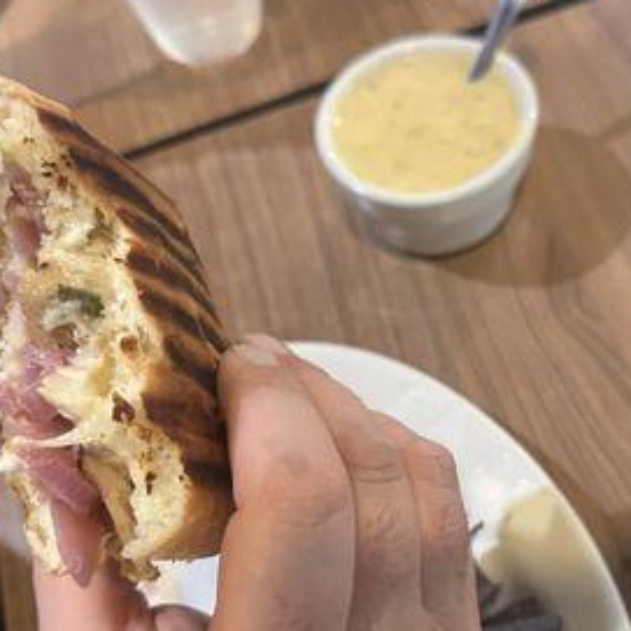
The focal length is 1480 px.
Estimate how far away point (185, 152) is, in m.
0.833
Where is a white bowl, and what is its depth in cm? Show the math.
Pixel: (434, 208)
Opposite edges: (408, 252), (464, 38)
Apparent size = √((464 − 408)² + (252 − 38)²) = 221 px
Real size ≈ 11.0 cm
Distance = focal length × real size / apparent size = 1480 × 11.0 / 221 = 73.7 cm
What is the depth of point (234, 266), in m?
0.789
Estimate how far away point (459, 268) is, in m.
0.769
